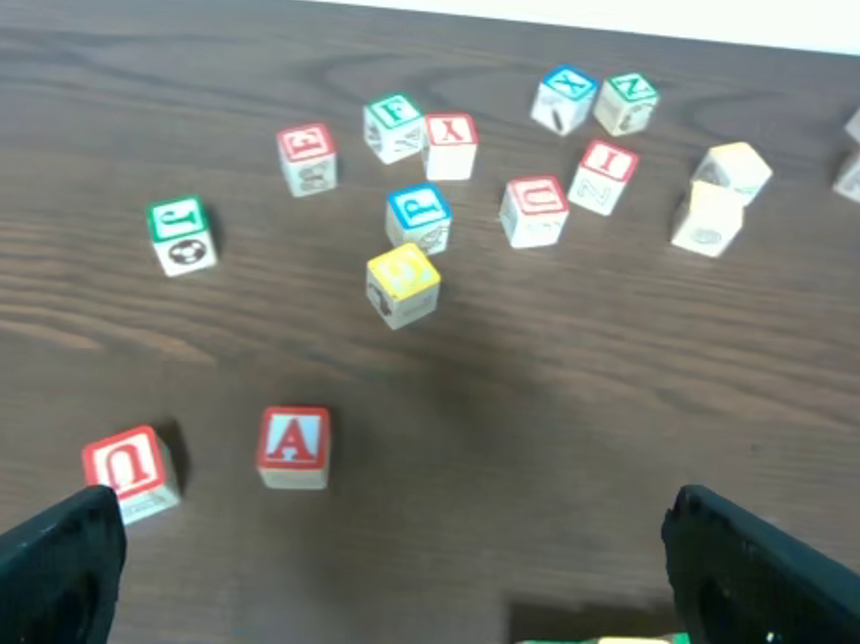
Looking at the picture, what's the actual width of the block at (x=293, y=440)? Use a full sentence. The span of the block at (x=293, y=440) from edge to edge is 3.1 centimeters.
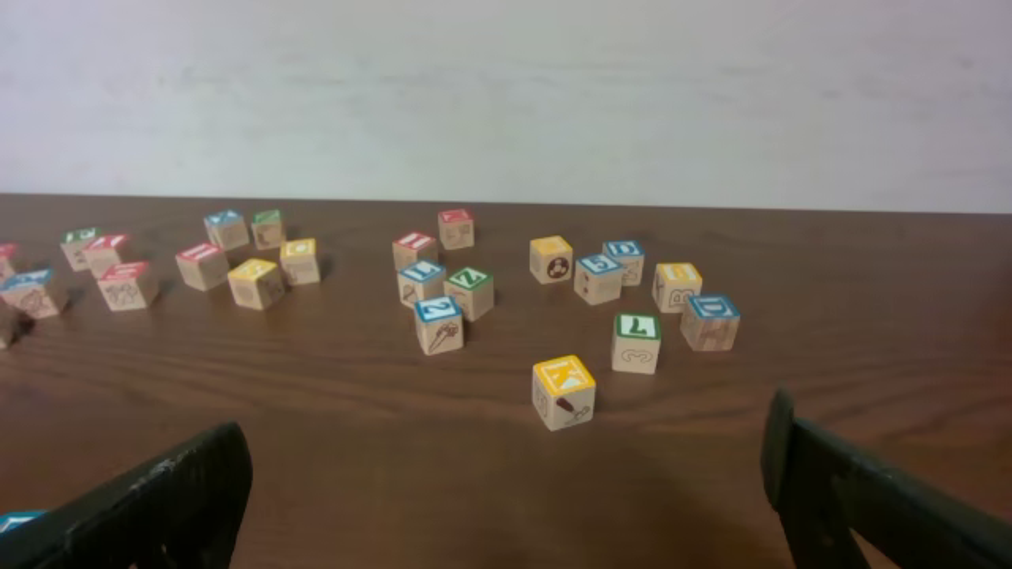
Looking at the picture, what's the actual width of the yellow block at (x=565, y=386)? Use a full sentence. The span of the yellow block at (x=565, y=386) from edge to edge is 4.1 centimeters.
